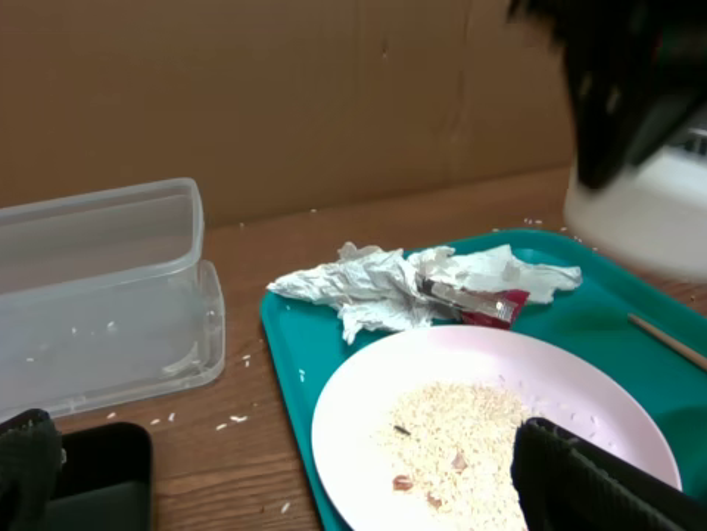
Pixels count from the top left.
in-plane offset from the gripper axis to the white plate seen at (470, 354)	Right: 13 centimetres, down: 13 centimetres
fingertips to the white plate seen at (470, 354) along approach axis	20 centimetres
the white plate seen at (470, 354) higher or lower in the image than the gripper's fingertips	Higher
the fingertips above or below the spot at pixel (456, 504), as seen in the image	Above
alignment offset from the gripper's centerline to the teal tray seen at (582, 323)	Right: 23 centimetres, down: 13 centimetres
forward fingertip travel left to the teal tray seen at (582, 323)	24 centimetres
